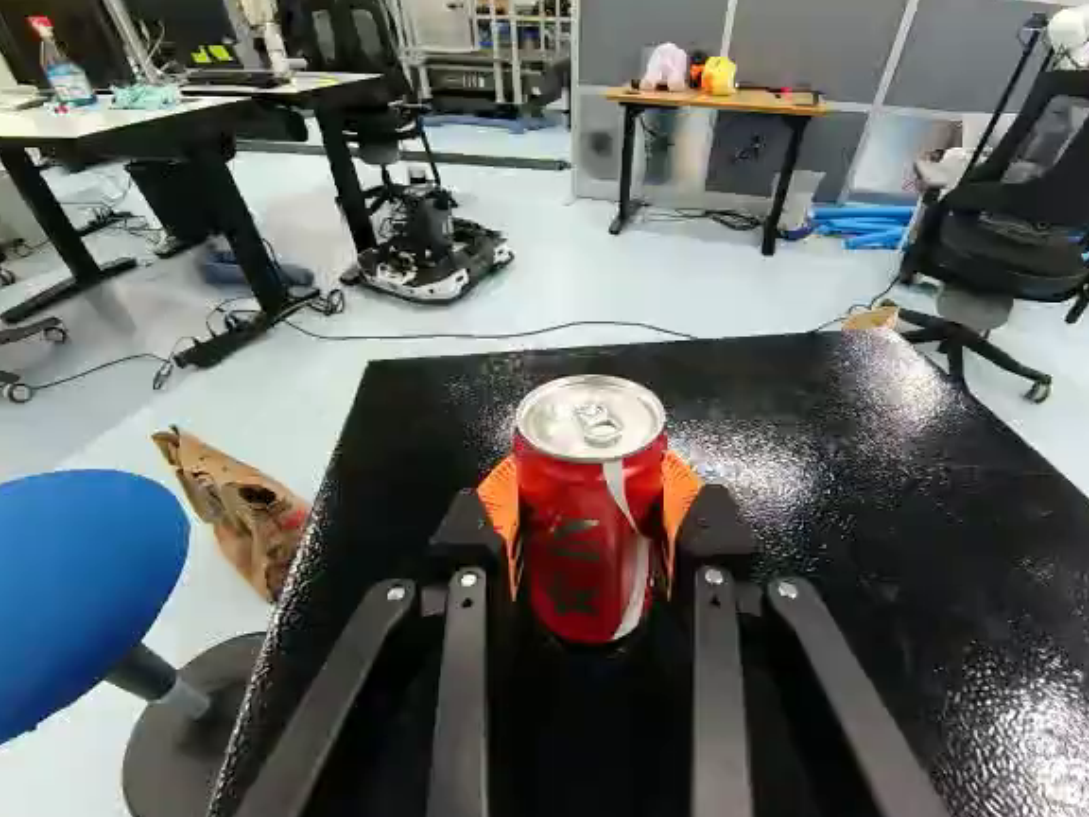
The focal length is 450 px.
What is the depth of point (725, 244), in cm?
255.6
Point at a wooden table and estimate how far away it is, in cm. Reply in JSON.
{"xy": [713, 101], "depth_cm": 209.7}
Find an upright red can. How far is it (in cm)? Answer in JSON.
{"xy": [587, 511], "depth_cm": 16.0}
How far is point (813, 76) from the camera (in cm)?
238.4
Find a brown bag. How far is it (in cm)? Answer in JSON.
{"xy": [241, 504], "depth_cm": 84.7}
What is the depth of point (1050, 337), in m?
1.933
